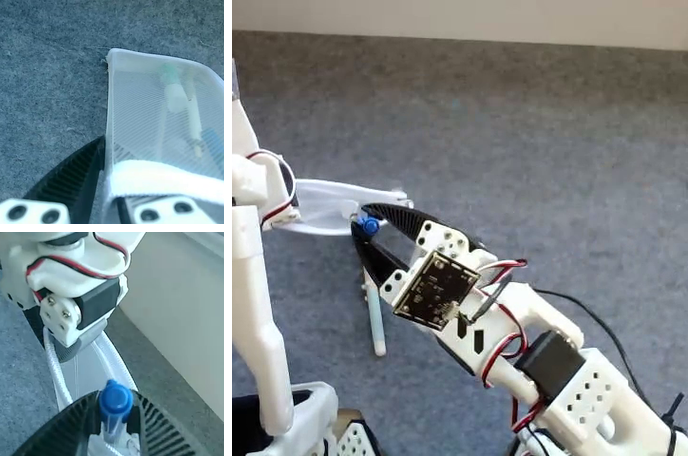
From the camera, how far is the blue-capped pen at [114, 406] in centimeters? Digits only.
11
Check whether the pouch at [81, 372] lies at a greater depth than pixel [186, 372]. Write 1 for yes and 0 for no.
0
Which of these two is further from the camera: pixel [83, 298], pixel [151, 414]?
pixel [83, 298]
